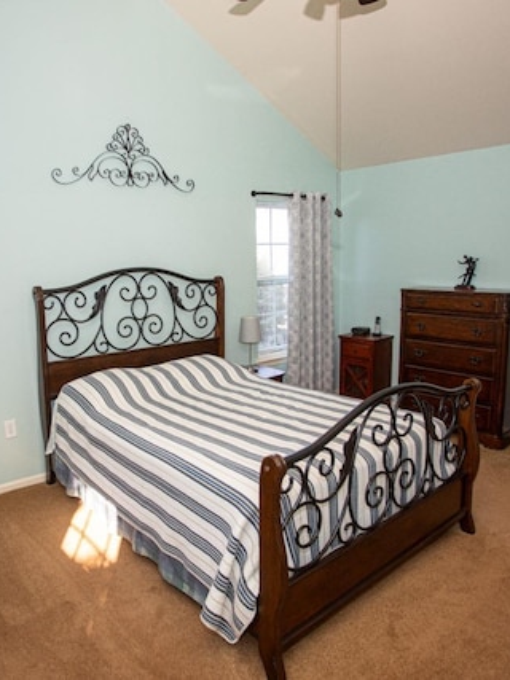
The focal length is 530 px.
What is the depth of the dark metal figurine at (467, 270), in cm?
429.7
